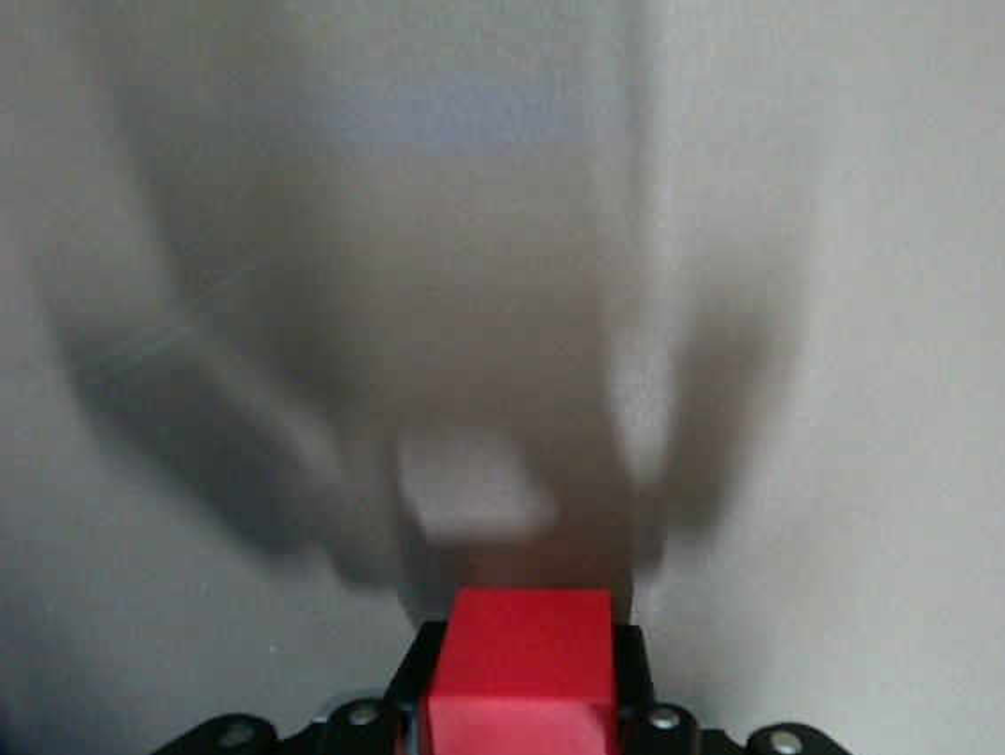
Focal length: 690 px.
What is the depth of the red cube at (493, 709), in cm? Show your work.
Actual size ~ 3.4 cm
Edges: (427, 709), (615, 709)
Size in pixels = 615 - 427 = 188 px
Distance = focal length * actual size / size in pixels = 690 * 3.4 / 188 = 12.5 cm
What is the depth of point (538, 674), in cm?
12.9
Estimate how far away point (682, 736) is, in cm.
11.2
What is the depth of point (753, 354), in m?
0.140
